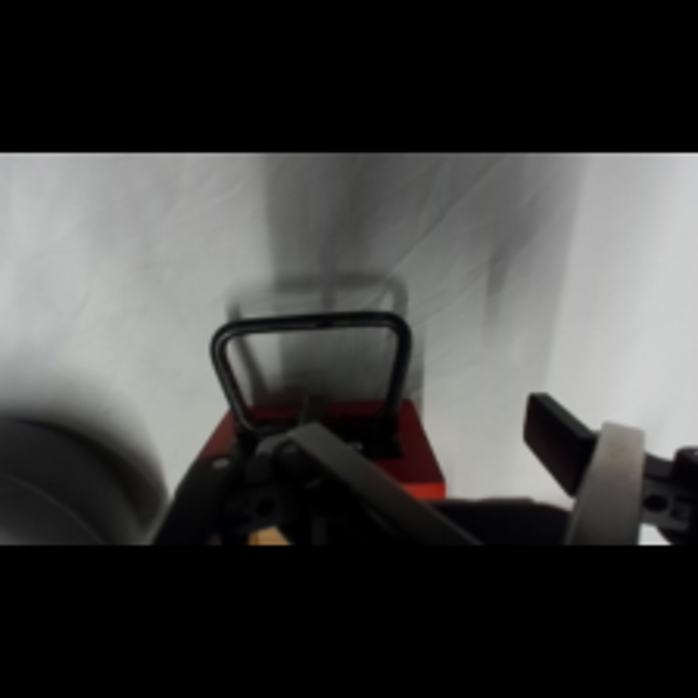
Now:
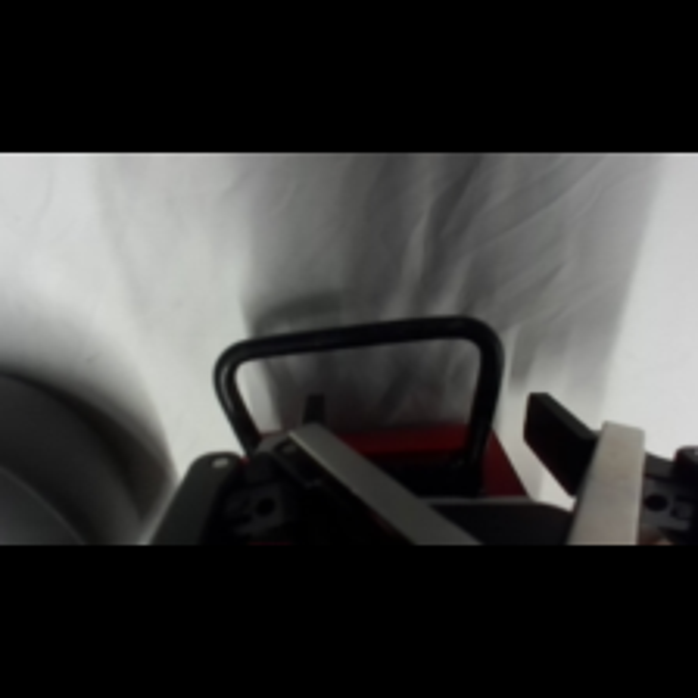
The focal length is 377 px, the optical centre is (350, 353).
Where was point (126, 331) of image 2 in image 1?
[137, 395]
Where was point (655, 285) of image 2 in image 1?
[506, 369]
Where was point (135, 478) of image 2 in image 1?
[138, 500]
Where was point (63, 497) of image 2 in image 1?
[99, 518]
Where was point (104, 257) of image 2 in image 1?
[125, 345]
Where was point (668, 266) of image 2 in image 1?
[513, 358]
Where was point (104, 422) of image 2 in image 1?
[116, 458]
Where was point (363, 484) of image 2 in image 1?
on the gripper
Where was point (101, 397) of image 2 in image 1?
[115, 440]
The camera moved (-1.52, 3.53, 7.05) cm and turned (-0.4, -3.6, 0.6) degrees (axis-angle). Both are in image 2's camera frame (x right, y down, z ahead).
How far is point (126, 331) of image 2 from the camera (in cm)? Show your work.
Match in image 1: (137, 395)
Lens distortion: small
Without the rotation = (137, 395) rotated by (0.4, 3.6, -0.6) degrees = (168, 393)
Shift in y = 393 - 331 = 62 px
Pixels from centre = 393 - 353 = 40 px
Depth = (focal length · move down - pixels from centre · move ahead) / shift = (377 · 3.53 - 40 · 7.05) / 62 = (1330.81 - 282) / 62 = 1048.81 / 62 = 16.9 cm
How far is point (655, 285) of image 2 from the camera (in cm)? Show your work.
Match in image 1: (506, 369)
Lens distortion: small
Without the rotation = (506, 369) rotated by (0.4, 3.6, -0.6) degrees = (535, 365)
Shift in x = 535 - 655 = -120 px
Pixels from centre = 535 - 350 = 185 px
Depth = (focal length · move right - pixels from centre · move ahead) / shift = (377 · (-1.52) - 185 · 7.05) / (-120) = (-573.04 - 1304.25) / (-120) = -1877.29 / (-120) = 15.6 cm
